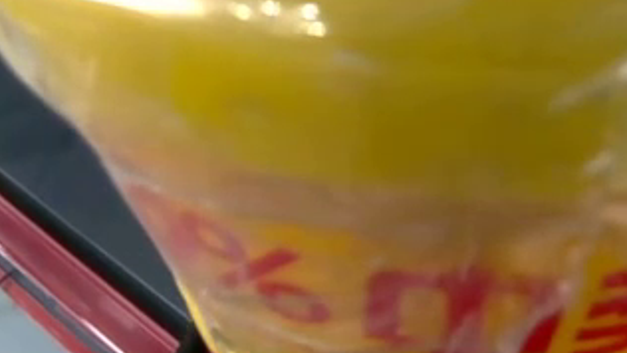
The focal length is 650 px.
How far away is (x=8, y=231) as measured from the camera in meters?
0.368

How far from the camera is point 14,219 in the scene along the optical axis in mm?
365

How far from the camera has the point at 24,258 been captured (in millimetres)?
363

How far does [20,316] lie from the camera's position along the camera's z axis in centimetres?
137.2

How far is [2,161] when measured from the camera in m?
0.387

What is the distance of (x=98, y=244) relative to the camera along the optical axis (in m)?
0.340

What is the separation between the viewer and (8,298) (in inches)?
55.08

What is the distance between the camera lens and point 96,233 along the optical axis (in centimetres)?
34.5
